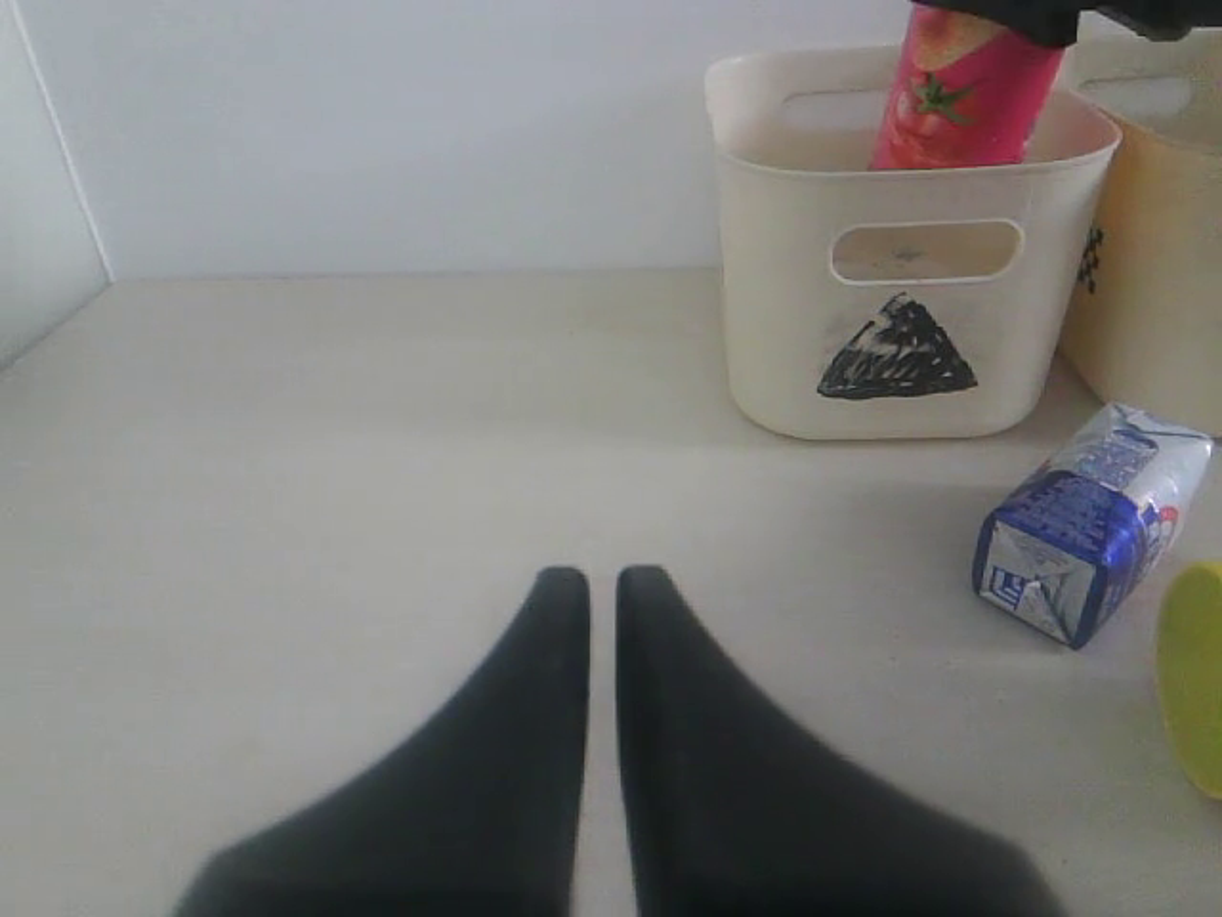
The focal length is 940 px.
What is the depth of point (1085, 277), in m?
0.482
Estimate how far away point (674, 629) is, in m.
0.096
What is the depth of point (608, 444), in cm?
49.7
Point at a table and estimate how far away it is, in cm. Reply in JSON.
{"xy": [289, 478], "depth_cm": 48.6}
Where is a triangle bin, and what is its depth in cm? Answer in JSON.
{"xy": [764, 285], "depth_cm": 43.8}
